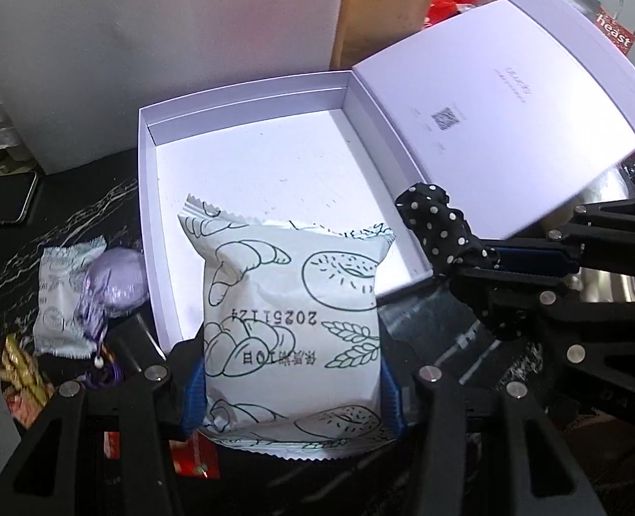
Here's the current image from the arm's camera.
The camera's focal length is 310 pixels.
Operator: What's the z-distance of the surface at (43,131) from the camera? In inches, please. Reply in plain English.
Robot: The range from the camera to the surface at (43,131) is 7.8 in.
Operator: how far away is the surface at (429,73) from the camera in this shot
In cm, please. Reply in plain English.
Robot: In camera coordinates, the surface at (429,73) has a depth of 24.6 cm.
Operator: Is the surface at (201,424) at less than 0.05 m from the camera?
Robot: No.
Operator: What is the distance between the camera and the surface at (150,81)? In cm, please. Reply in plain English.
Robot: The estimated depth of the surface at (150,81) from the camera is 21.7 cm.
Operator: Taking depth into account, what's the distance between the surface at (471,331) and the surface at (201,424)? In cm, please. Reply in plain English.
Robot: The actual distance between the surface at (471,331) and the surface at (201,424) is close to 25.7 cm.
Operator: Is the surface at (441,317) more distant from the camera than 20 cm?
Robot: Yes.
